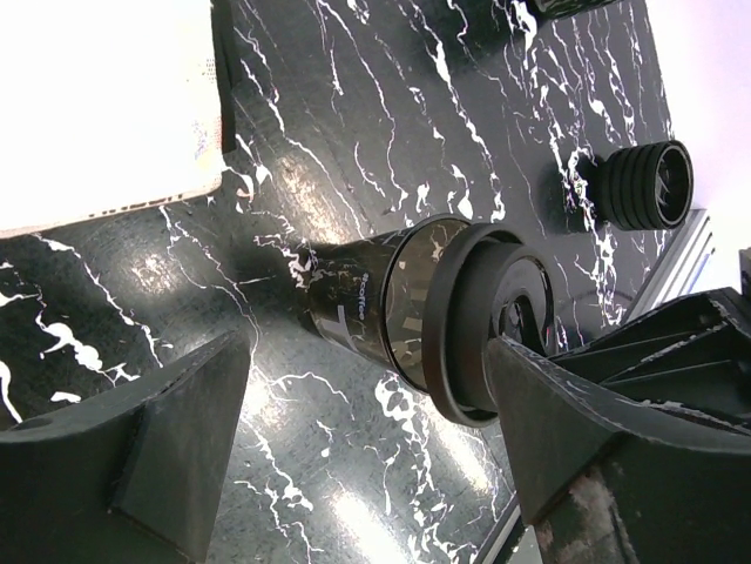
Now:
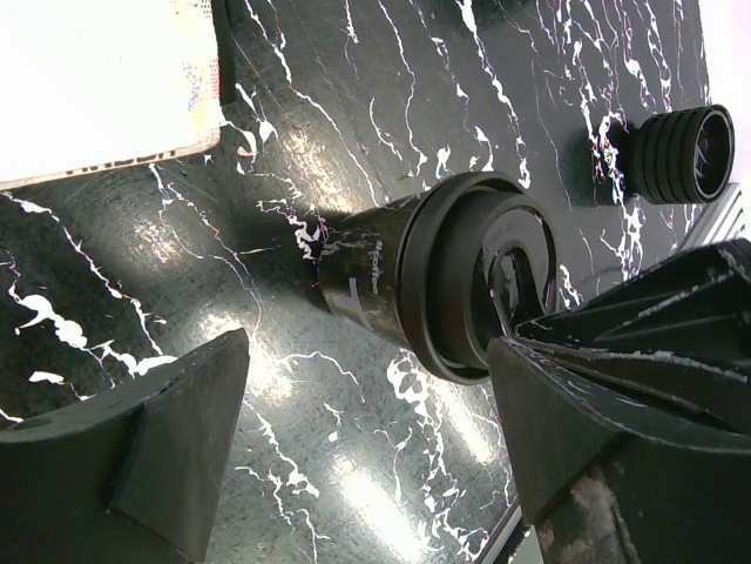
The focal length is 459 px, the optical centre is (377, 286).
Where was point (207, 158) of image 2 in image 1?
[209, 199]
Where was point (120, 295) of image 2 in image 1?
[132, 322]
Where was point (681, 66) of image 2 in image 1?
[643, 104]
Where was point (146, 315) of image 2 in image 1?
[154, 340]
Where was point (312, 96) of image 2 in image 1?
[303, 143]
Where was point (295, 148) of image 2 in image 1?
[287, 189]
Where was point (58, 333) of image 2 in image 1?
[77, 357]
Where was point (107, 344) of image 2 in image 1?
[120, 367]
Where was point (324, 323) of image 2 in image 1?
[316, 346]
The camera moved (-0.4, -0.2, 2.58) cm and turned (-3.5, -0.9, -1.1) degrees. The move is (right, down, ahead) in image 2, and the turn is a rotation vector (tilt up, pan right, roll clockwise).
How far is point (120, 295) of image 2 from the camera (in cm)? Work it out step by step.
Match in image 1: (132, 322)
Lens distortion: small
With the camera's turn undone = (132, 322) rotated by (3.5, 0.9, 1.1) degrees = (141, 289)
Shift in x = 141 − 120 = 21 px
Pixels from centre = 141 − 377 = -236 px
Depth = (focal length × move right − pixels from centre × move ahead) ÷ shift = (459 × (-0.4) − (-236) × 2.58) ÷ 21 = (-183.6 − (-608.88)) ÷ 21 = 425.28 ÷ 21 = 20.3 cm
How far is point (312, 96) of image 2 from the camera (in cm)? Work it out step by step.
Match in image 1: (303, 143)
Lens distortion: small
With the camera's turn undone = (303, 143) rotated by (3.5, 0.9, 1.1) degrees = (312, 111)
Shift in y = 111 − 96 = 15 px
Pixels from centre = 111 − 286 = -175 px
Depth = (focal length × move down − pixels from centre × move ahead) ÷ shift = (459 × (-0.2) − (-175) × 2.58) ÷ 15 = (-91.8 − (-451.5)) ÷ 15 = 359.7 ÷ 15 = 24.0 cm
